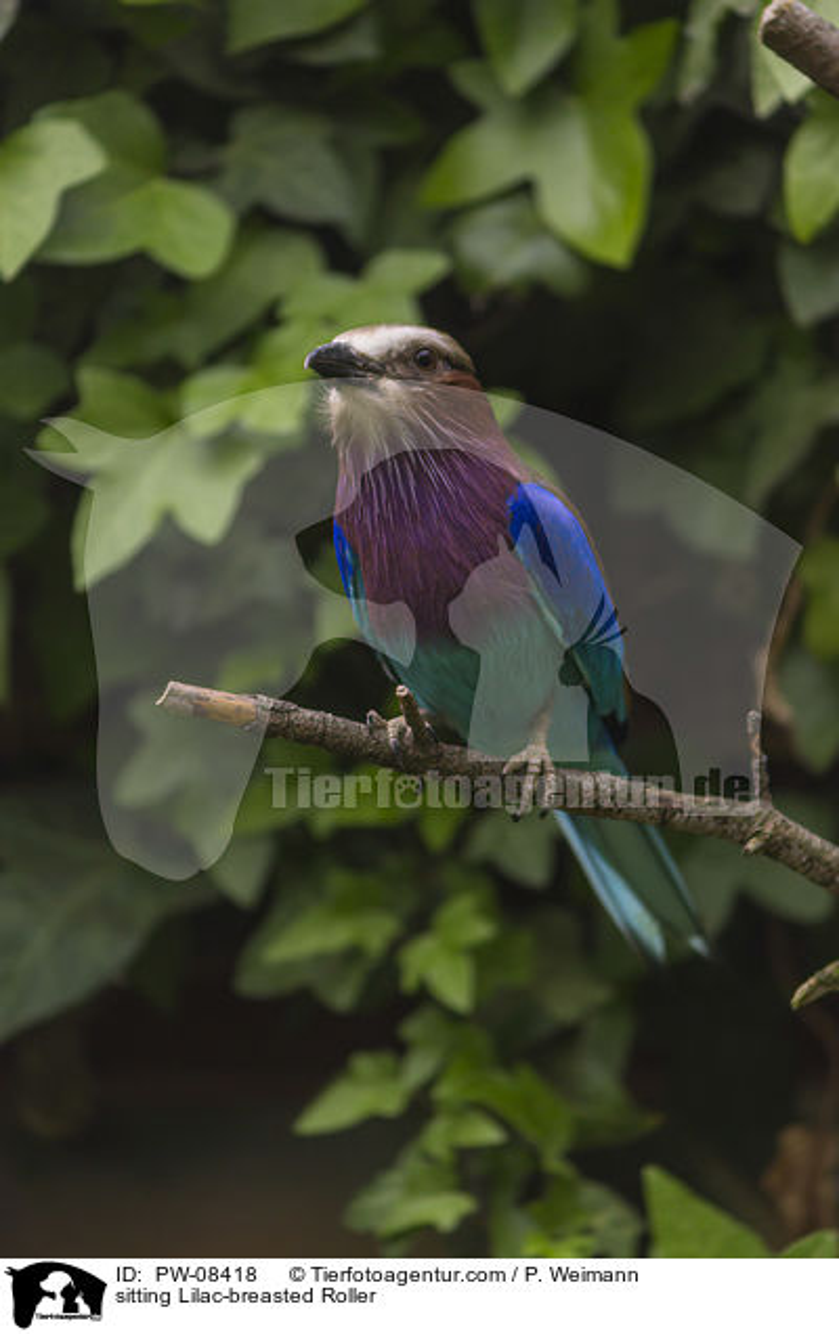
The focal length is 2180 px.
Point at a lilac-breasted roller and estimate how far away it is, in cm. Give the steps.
Location: (483, 596)
Endpoints: (351, 332), (659, 955)
Apparent span = sqrt((659 - 351)^2 + (955 - 332)^2) = 695 px
Actual span ≈ 25.5 cm
Depth = focal length * actual span / apparent span = 2180 * 25.5 / 695 = 80.0 cm
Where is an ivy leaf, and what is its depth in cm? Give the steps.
Location: (567, 147)
Endpoints: (428, 204), (672, 45)
Apparent span = sqrt((672 - 428)^2 + (204 - 45)^2) = 291 px
Actual span ≈ 13.4 cm
Depth = focal length * actual span / apparent span = 2180 * 13.4 / 291 = 100.4 cm
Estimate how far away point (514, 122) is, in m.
1.042
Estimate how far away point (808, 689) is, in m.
1.289
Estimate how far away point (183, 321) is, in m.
1.169
